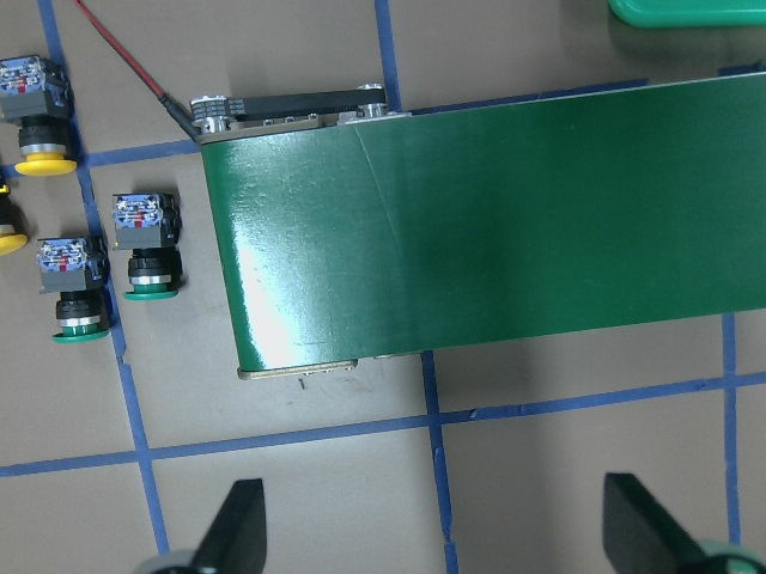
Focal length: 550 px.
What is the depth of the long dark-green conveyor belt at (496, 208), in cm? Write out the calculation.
Real size ≈ 14.6 cm
Opposite edges: (483, 109), (513, 337)
Size in pixels = √((513 - 483)² + (337 - 109)²) = 230 px
Distance = focal length · real size / size in pixels = 550 · 14.6 / 230 = 34.9 cm
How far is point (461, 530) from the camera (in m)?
0.47
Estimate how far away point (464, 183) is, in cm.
34.8
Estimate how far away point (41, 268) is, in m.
0.41
